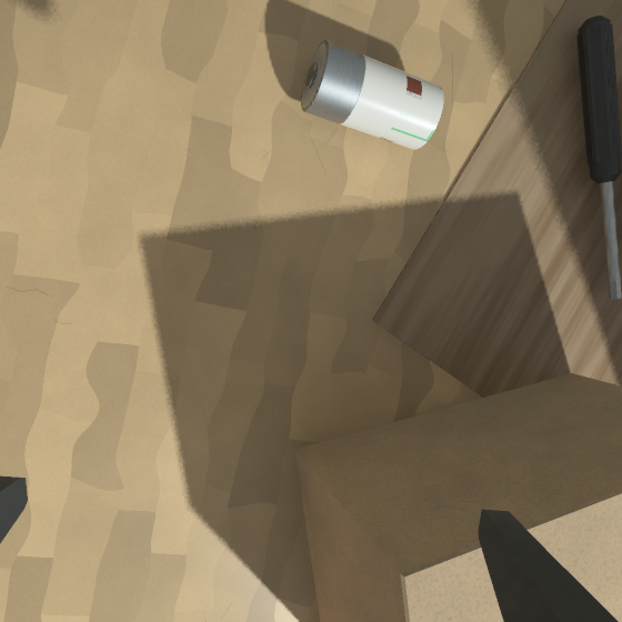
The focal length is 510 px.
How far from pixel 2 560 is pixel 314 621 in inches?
5.21

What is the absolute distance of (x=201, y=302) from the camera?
0.656ft

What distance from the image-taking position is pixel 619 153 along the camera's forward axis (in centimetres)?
24.4

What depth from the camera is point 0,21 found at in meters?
0.169

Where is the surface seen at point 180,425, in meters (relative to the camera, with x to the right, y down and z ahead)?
(-0.052, 0.046, 0.202)

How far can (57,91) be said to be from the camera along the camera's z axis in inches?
6.95

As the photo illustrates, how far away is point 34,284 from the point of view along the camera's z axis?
180 millimetres

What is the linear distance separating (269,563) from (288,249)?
5.33 inches

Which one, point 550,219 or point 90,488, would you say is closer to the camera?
point 90,488

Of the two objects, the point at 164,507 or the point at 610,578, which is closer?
the point at 610,578

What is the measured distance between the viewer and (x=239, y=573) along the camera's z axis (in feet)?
0.711

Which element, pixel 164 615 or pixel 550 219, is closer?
pixel 164 615

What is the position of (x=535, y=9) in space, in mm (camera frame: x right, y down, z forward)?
(105, -140, 238)

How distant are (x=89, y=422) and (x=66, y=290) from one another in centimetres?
5.0

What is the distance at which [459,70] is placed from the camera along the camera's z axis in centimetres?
22.7

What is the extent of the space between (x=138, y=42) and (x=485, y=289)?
0.586 feet

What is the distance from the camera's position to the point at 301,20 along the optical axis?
20.2 centimetres
